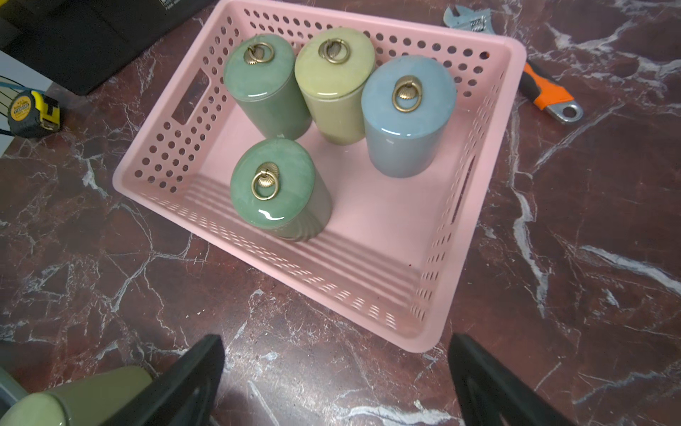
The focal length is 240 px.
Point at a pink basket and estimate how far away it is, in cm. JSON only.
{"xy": [379, 268], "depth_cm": 25.7}
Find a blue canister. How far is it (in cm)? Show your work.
Pixel: (410, 91)
Endpoints: (362, 98), (443, 130)
Apparent size = sqrt((443 - 362)**2 + (130 - 98)**2) = 87 px
Real size ~ 7.4 cm
Depth = focal length * real size / apparent size = 240 * 7.4 / 87 = 20.4 cm
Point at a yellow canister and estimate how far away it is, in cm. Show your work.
Pixel: (337, 58)
Endpoints: (296, 79), (362, 89)
Apparent size = sqrt((362 - 296)**2 + (89 - 79)**2) = 67 px
Real size ~ 6.6 cm
Depth = focal length * real size / apparent size = 240 * 6.6 / 67 = 23.6 cm
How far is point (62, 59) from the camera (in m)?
0.373
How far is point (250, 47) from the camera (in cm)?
23.7
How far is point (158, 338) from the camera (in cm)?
28.6
